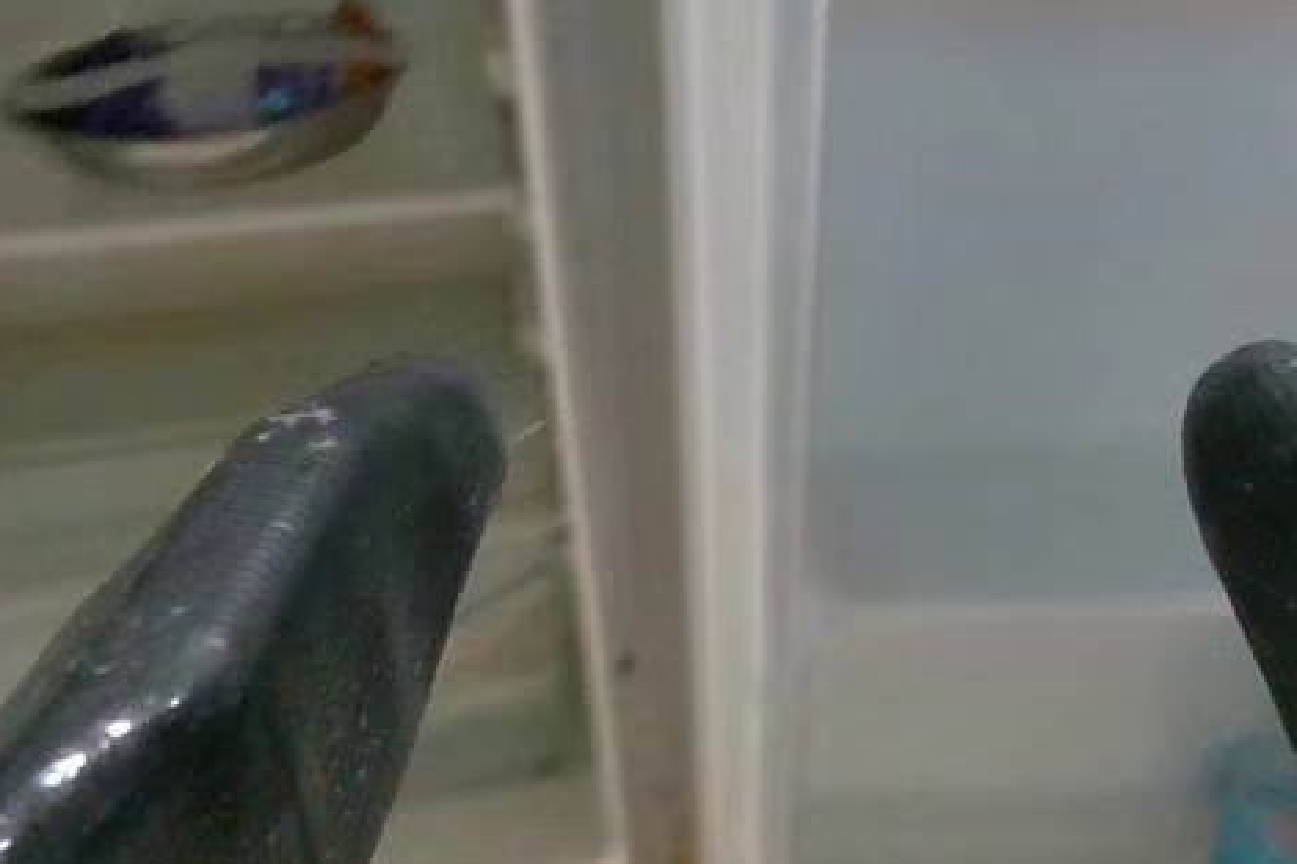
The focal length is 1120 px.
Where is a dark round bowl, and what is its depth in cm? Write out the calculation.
Location: (202, 103)
Edge pixels: (23, 130), (405, 71)
Span in the image = sqrt((405 - 23)^2 + (130 - 71)^2) = 387 px
True span: about 15.4 cm
Distance = focal length * true span / span in the image = 1120 * 15.4 / 387 = 44.6 cm
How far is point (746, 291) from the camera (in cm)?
26.5
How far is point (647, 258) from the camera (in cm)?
36.3
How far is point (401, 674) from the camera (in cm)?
7.9
